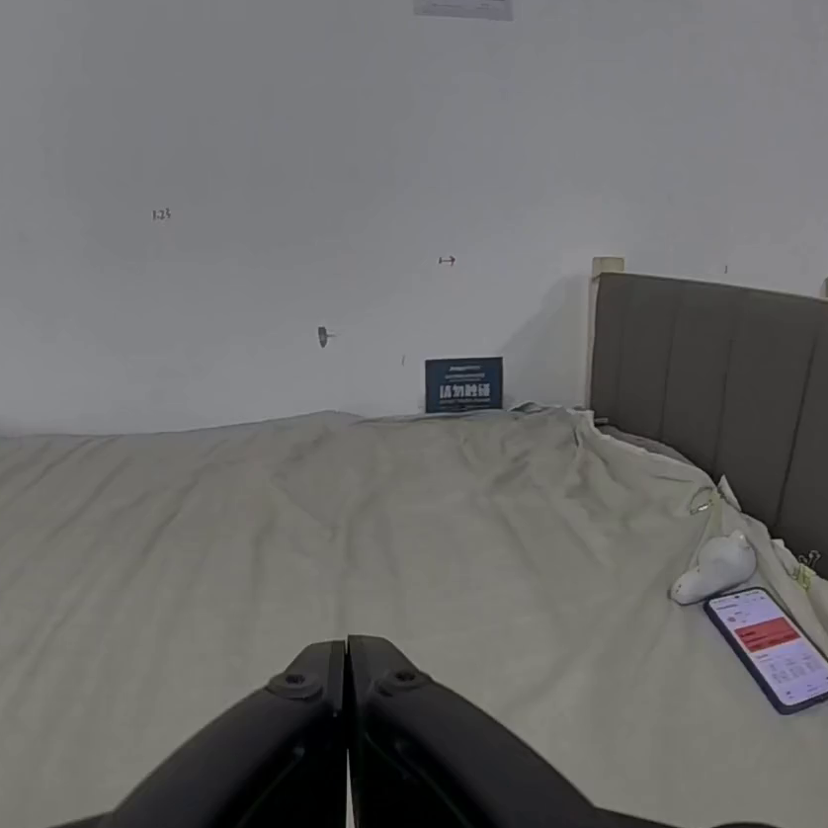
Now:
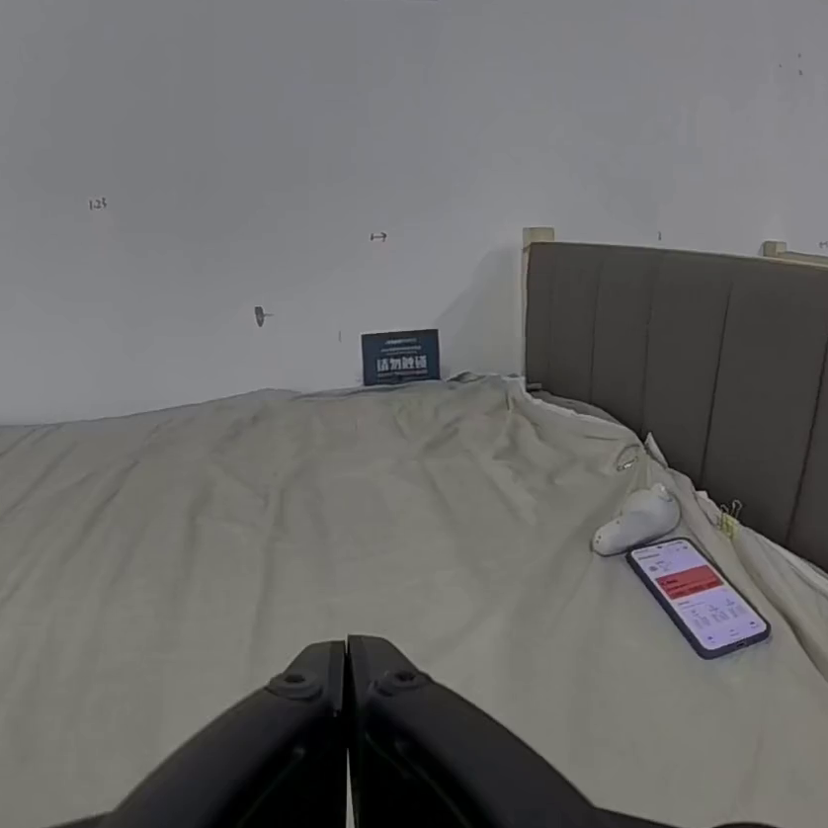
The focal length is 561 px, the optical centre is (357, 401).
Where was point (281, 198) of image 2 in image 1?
[349, 217]
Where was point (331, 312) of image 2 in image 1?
[396, 336]
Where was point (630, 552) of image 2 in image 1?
[709, 602]
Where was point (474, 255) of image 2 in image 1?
[542, 283]
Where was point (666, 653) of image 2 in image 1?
[746, 708]
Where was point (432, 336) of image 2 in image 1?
[496, 364]
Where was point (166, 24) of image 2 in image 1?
[235, 35]
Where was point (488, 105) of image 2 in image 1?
[560, 130]
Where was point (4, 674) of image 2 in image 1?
[59, 706]
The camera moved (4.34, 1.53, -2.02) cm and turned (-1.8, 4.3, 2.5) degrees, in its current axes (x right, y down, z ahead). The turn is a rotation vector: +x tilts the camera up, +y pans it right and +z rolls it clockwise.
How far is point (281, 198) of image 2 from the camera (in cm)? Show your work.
In image 1: (349, 217)
Lens distortion: too large to triangulate
Depth ≈ 113.7 cm
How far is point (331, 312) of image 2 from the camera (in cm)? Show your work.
In image 1: (396, 336)
Lens distortion: small
Without the rotation = (396, 336) rotated by (1.8, -4.3, -2.5) degrees = (351, 318)
Disparity in x = 351 - 331 = 20 px
Pixels from centre = 351 - 357 = -6 px
Depth = (focal length × move right - pixels from centre × move ahead) / disparity = (561 × 4.34 - (-6) × (-2.02)) / 20 = (2434.74 - 12.12) / 20 = 2422.62 / 20 = 121.1 cm
